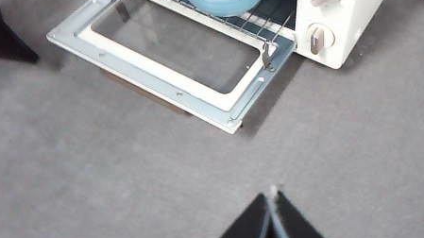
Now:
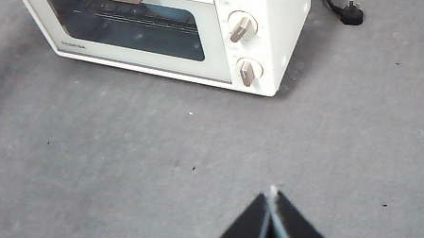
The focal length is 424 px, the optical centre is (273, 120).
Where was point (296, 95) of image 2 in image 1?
[361, 72]
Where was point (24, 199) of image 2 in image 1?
[70, 119]
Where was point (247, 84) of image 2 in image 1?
[315, 52]
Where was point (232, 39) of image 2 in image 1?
[313, 2]
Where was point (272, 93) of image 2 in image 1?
[337, 66]
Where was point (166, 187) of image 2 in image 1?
[211, 138]
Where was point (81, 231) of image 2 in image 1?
[122, 164]
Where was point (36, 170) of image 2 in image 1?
[86, 92]
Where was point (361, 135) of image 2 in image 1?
[420, 130]
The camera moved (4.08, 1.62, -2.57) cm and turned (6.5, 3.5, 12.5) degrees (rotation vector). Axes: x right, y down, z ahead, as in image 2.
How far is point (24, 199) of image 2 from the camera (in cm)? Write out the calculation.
Match in image 1: (70, 119)
Lens distortion: small
With the camera's turn undone = (70, 119) rotated by (-6.5, -3.5, -12.5) degrees = (45, 217)
Disparity in x = 45 - 24 = 21 px
Pixels from centre = 45 - 273 = -228 px
Depth = (focal length × move right - pixels from centre × move ahead) / disparity = (424 × 4.08 - (-228) × (-2.57)) / 21 = (1729.92 - 585.96) / 21 = 1143.96 / 21 = 54.5 cm
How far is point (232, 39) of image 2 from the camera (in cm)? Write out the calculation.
Match in image 1: (313, 2)
Lens distortion: small
With the camera's turn undone = (313, 2) rotated by (-6.5, -3.5, -12.5) degrees = (266, 49)
Disparity in x = 266 - 232 = 34 px
Pixels from centre = 266 - 273 = -7 px
Depth = (focal length × move right - pixels from centre × move ahead) / disparity = (424 × 4.08 - (-7) × (-2.57)) / 34 = (1729.92 - 17.99) / 34 = 1711.93 / 34 = 50.4 cm
